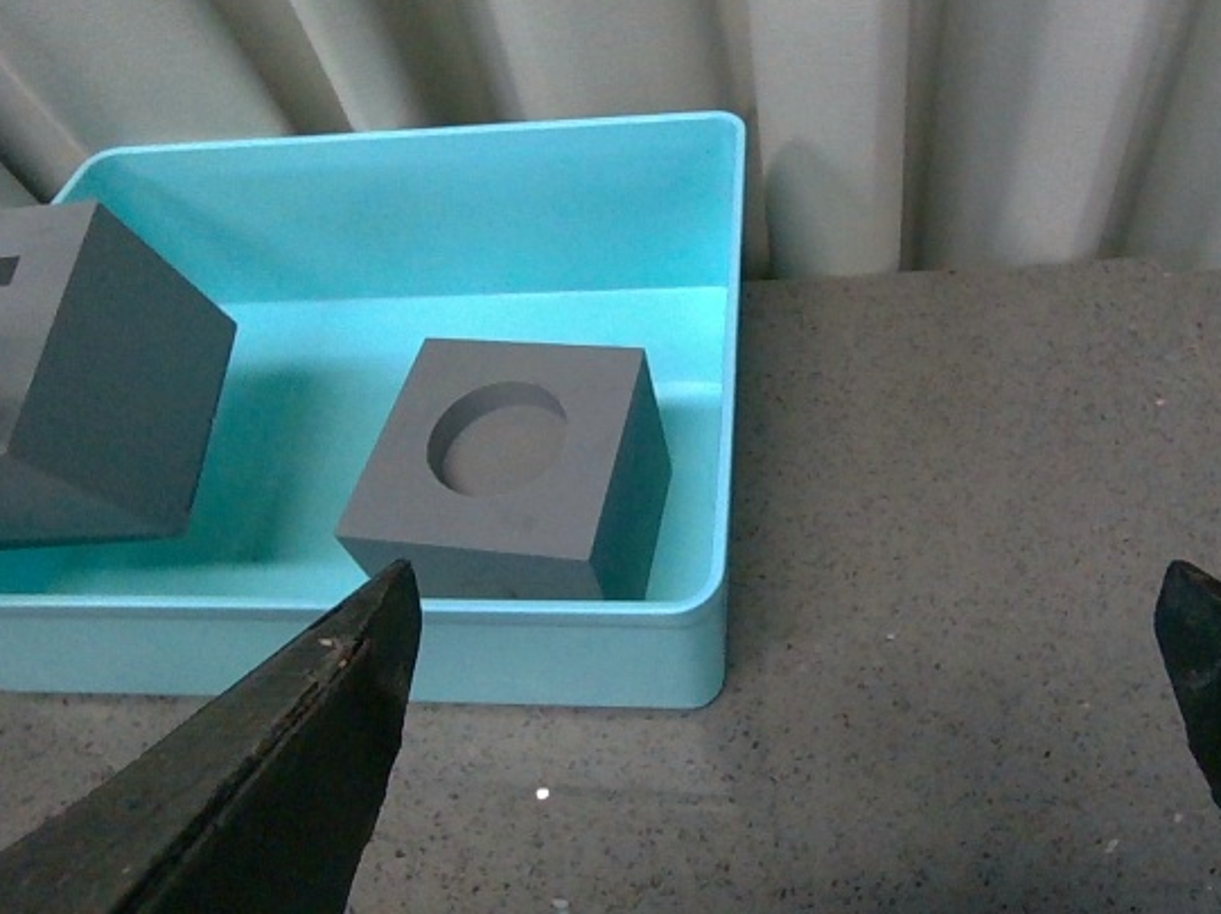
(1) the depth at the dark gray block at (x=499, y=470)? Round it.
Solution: 32 cm
